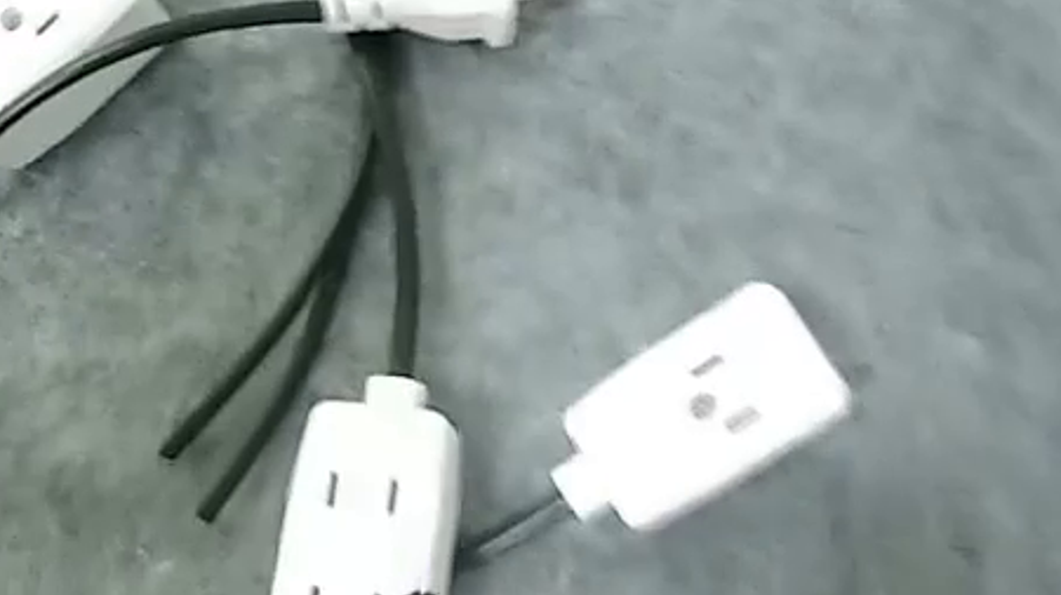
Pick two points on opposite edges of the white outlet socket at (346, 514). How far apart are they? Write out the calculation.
Actual span: about 3.3 cm
Edges: (286, 505), (456, 533)
Span in pixels = sqrt((456 - 286)^2 + (533 - 505)^2) = 172 px
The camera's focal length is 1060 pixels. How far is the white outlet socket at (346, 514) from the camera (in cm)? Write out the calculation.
Distance = focal length * actual span / span in pixels = 1060 * 3.3 / 172 = 20.3 cm
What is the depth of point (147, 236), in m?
0.24
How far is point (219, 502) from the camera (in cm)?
22.8
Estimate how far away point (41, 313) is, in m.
0.24
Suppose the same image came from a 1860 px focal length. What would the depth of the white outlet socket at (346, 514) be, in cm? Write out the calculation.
Distance = focal length * actual span / span in pixels = 1860 * 3.3 / 172 = 35.7 cm
